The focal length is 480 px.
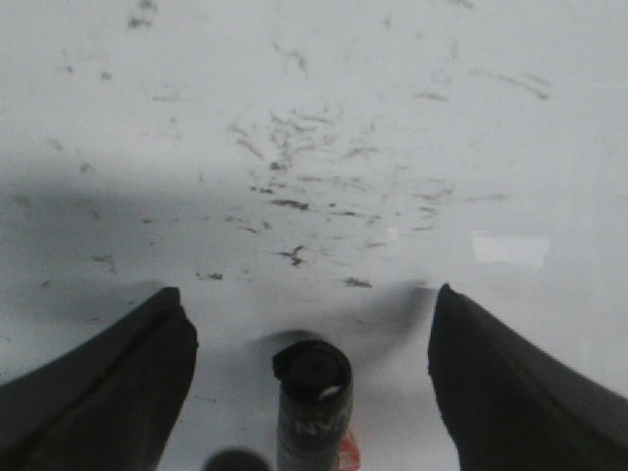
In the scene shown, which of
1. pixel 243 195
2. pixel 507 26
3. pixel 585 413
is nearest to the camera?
pixel 585 413

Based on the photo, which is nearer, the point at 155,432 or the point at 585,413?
the point at 585,413

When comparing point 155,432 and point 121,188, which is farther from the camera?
point 121,188

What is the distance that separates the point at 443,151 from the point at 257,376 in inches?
3.87

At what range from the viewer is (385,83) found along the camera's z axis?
100 millimetres

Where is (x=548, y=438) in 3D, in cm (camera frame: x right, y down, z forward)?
(3.5, 3.4, 7.3)

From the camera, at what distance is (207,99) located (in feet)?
0.34

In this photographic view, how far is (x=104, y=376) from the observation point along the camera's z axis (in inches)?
3.08

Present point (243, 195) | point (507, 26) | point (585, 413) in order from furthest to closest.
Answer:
point (243, 195) → point (507, 26) → point (585, 413)

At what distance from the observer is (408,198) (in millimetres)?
117

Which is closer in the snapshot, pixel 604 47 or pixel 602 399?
pixel 602 399

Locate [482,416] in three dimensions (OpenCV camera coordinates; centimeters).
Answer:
(3.2, 3.9, 9.3)

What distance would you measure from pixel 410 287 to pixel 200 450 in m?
0.12

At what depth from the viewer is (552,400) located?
0.07 metres

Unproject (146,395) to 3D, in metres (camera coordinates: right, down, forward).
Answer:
(-0.032, 0.034, 0.092)

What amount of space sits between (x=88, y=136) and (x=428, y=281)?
9.3 cm

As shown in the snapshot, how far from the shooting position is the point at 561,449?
6.9cm

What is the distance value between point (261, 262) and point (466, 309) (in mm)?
55

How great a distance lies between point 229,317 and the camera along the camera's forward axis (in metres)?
0.14

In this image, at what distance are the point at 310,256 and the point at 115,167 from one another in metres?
0.05

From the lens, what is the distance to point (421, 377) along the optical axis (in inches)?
6.21

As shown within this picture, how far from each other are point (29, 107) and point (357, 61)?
0.07 meters

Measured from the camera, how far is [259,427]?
180 mm
